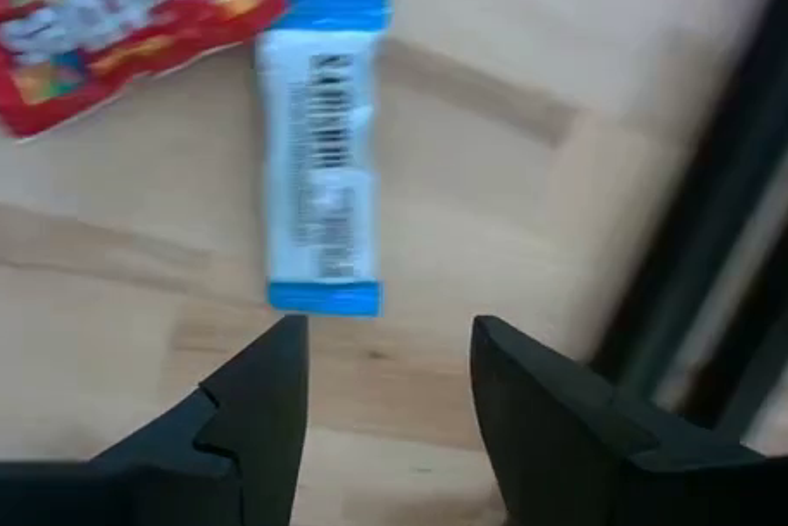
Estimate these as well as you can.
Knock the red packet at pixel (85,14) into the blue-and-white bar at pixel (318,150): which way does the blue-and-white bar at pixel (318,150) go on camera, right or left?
Right
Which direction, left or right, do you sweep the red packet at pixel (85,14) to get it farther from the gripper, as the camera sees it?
Left
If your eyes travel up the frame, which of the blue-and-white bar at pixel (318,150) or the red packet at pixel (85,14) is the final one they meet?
The red packet
